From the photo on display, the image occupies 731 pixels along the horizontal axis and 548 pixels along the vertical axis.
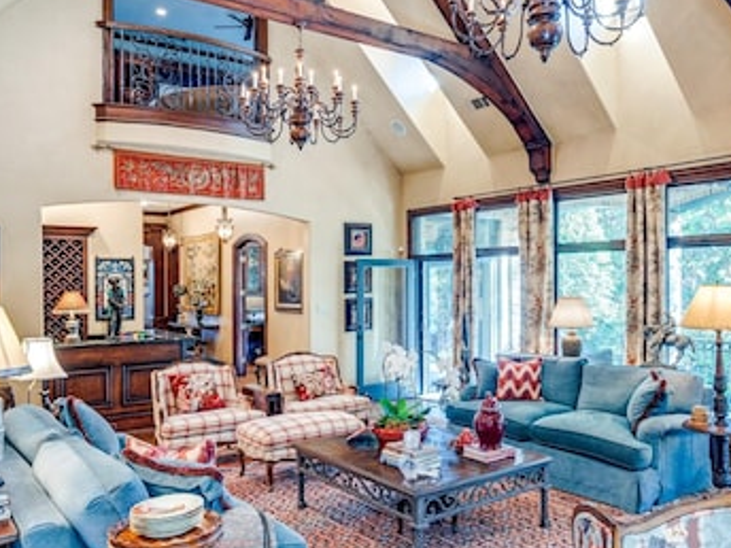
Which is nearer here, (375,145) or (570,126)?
(570,126)

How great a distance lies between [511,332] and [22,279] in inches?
213

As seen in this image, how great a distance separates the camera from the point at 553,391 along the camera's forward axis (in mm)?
6159

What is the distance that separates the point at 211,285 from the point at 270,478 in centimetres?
692

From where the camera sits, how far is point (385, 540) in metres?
4.42

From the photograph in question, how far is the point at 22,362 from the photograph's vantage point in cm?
305

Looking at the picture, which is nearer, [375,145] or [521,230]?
[521,230]

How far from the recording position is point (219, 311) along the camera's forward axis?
39.2 feet

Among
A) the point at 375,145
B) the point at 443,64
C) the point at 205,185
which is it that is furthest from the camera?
the point at 375,145

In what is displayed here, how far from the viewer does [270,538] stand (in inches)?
122

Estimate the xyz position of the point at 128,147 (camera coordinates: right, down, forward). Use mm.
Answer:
(-2489, -1355, 7336)

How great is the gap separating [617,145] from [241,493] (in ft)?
16.1

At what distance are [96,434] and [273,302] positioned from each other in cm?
664

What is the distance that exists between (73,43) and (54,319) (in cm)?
364

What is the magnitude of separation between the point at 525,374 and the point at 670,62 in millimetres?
3178

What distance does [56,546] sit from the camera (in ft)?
8.59

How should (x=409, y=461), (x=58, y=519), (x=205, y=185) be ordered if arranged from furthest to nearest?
(x=205, y=185) → (x=409, y=461) → (x=58, y=519)

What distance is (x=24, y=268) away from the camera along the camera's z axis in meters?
6.89

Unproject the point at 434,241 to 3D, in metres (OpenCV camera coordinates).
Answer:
(1.00, -0.47, 9.45)

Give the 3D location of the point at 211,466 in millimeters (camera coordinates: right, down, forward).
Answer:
(-755, 953, 3495)

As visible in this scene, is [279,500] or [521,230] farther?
[521,230]

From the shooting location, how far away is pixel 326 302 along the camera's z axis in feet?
30.0

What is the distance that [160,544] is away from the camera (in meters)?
2.38
